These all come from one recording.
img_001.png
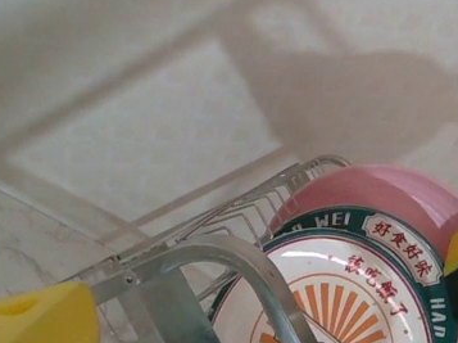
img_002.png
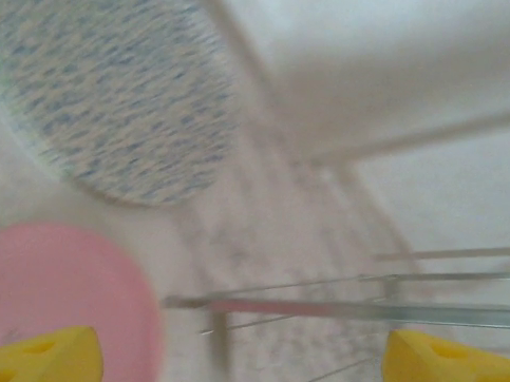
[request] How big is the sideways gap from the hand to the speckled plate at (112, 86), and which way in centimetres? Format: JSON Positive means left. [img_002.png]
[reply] {"left_cm": 12.3}
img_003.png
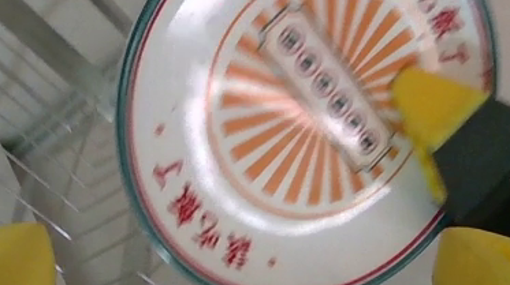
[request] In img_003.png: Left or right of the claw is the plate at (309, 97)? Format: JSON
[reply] {"value": "right"}
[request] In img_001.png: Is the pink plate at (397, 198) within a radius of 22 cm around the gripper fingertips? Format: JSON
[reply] {"value": false}
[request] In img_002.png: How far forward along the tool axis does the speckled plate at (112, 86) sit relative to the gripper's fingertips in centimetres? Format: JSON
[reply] {"value_cm": 32.3}
